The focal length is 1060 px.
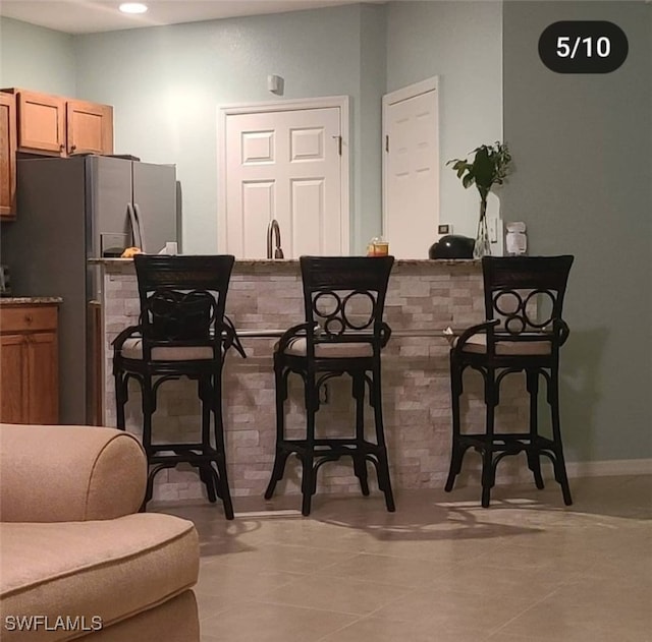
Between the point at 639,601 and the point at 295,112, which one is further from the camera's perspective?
the point at 295,112

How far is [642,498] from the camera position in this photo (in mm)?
4887

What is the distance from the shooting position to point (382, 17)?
21.6 ft

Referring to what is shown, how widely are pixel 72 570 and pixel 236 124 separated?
212 inches

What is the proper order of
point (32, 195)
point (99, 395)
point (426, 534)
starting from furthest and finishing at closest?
point (32, 195), point (99, 395), point (426, 534)

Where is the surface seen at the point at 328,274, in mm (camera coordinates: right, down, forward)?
(11, -194, 4391)

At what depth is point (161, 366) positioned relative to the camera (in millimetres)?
4281

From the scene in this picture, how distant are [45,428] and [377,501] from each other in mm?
2673

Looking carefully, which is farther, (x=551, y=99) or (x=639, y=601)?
(x=551, y=99)

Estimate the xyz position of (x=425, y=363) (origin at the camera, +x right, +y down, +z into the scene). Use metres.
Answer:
(0.48, 0.20, 5.08)

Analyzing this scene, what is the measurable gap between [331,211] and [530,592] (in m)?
3.74

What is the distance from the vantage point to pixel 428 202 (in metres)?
6.12

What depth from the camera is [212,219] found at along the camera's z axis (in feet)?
23.1

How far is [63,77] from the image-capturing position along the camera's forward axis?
7.31m

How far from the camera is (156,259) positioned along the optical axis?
4.20 m

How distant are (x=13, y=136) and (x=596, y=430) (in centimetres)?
389

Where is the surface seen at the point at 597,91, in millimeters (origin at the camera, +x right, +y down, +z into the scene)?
(1398, -1186, 5469)

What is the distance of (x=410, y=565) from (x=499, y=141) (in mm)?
2516

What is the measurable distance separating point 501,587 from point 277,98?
4.20m

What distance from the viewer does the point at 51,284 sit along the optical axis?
646 cm

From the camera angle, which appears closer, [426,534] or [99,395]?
[426,534]

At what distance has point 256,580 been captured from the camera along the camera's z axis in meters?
3.52

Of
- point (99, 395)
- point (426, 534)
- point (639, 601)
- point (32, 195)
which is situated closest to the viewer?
point (639, 601)
